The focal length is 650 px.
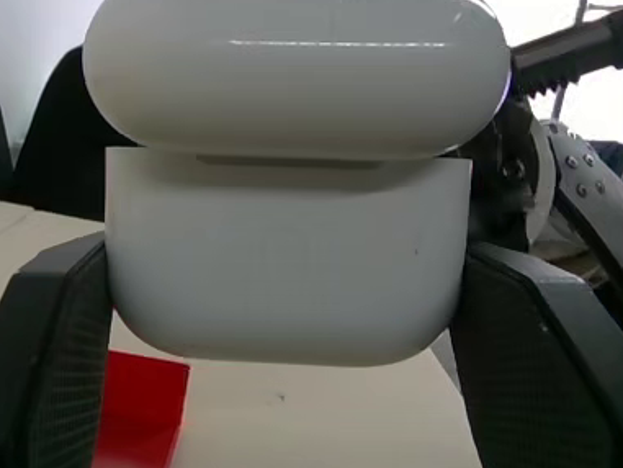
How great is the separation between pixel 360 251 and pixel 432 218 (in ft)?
0.034

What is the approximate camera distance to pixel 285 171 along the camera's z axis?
0.282 ft

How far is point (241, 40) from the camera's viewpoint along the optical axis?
0.238ft

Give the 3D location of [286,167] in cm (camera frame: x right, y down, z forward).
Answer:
(-0.3, -0.9, 8.6)

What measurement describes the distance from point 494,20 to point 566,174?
0.592 feet

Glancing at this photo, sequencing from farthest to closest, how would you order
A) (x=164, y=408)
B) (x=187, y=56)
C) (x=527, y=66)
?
(x=164, y=408), (x=527, y=66), (x=187, y=56)

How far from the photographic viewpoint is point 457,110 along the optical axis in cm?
7.7

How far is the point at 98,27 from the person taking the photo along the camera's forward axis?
74 millimetres

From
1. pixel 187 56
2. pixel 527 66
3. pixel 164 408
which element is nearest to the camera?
pixel 187 56

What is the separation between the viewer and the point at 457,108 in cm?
7.7

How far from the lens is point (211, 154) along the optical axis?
84 mm

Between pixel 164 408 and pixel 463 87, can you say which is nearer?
pixel 463 87

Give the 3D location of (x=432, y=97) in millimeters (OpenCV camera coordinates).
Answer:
(14, -16, 76)

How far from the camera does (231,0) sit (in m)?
0.075

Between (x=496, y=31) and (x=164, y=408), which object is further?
(x=164, y=408)

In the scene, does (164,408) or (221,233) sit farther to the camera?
(164,408)

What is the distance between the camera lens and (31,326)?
2.60 inches

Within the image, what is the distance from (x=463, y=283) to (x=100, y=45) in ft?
0.189

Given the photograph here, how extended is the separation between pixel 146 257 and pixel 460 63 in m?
0.047

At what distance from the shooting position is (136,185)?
0.282 feet

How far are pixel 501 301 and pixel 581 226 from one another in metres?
0.178

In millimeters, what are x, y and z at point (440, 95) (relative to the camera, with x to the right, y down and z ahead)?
(15, -16, 76)
